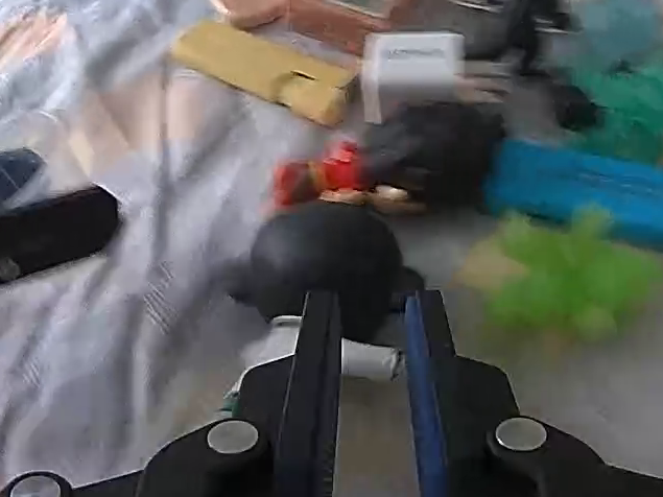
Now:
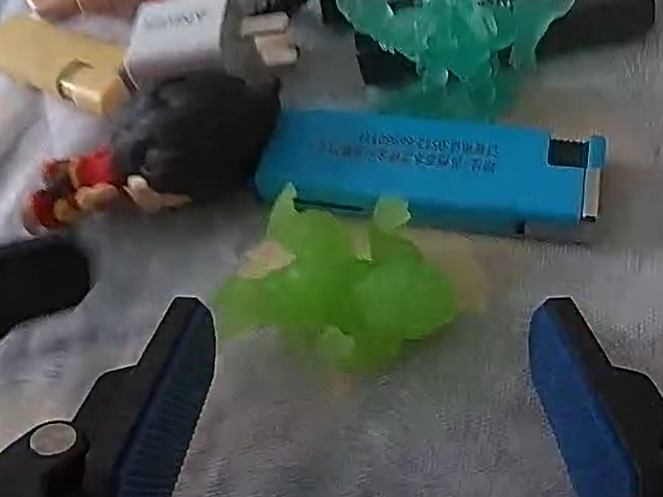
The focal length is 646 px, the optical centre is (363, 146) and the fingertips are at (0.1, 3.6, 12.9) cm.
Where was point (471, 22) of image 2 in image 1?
out of view
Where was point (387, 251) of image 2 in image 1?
[602, 254]
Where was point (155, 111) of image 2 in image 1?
[417, 135]
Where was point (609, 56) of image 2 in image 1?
out of view
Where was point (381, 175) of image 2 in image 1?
[590, 200]
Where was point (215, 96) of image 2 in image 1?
[462, 127]
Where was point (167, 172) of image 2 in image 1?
[424, 187]
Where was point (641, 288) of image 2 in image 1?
out of view
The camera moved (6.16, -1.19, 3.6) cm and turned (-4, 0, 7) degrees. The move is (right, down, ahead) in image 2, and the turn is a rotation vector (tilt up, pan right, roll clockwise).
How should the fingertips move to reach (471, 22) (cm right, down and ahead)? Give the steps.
Match in image 1: out of view, so can't triangulate
Depth by eye ≈ 12.9 cm
Right of the camera = (x − centre x) × depth / focal length = (471 − 363) × 12.9 / 646 = 2.2 cm
Down from the camera = (y − centre y) × depth / focal length = (22 − 146) × 12.9 / 646 = -2.5 cm
Offset = (right, down, depth) − fingertips = (2.2, -2.5, 12.9) − (0.1, 3.6, 12.9) = (2.1, -6.1, 0.0) cm
Between the fingers? no
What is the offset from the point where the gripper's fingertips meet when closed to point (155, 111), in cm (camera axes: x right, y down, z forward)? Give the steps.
Match in image 1: (417, 135)
Lens distortion: small
With the camera's turn undone = (417, 135) rotated by (4, 0, -7) degrees = (413, 83)
Disparity in x = 413 − 155 = 258 px
Pixels from centre = 413 − 363 = 50 px
Depth = (focal length × move right − pixels from centre × move ahead) / disparity = (646 × 6.16 − 50 × 3.6) / 258 = (3979.36 − 180) / 258 = 3799.36 / 258 = 14.7 cm
Right of the camera ≈ -4.9 cm
Down from the camera ≈ -0.8 cm
Offset = (right, down, depth) − fingertips = (-4.9, -0.8, 14.7) − (0.1, 3.6, 12.9) = (-5.0, -4.4, 1.8) cm
Between the fingers? no
